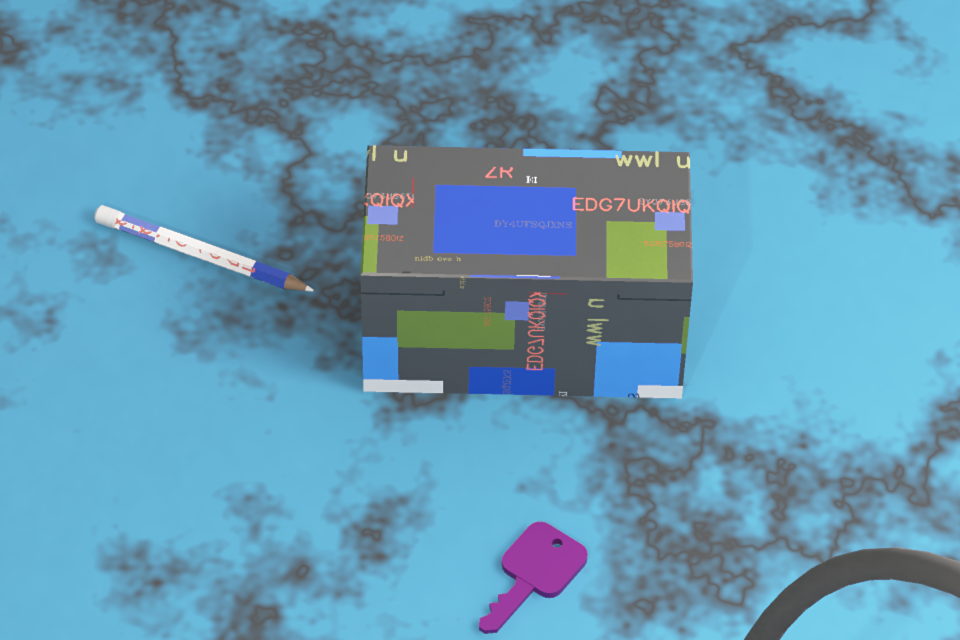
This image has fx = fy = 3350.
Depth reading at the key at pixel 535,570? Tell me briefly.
4.0 feet or so.
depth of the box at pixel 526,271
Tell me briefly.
Estimated at 3.9 feet.
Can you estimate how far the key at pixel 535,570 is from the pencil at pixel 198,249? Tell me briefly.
0.6 feet
